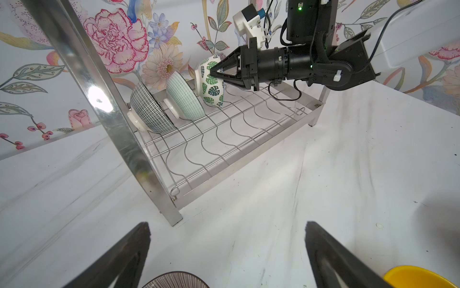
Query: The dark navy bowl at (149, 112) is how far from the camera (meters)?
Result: 0.299
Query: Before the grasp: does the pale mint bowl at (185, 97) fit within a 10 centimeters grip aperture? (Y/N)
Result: Y
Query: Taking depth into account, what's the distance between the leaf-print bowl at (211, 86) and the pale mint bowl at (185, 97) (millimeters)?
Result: 66
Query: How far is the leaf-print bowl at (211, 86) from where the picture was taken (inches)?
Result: 14.0
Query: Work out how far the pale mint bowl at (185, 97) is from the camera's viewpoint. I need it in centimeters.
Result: 32.8
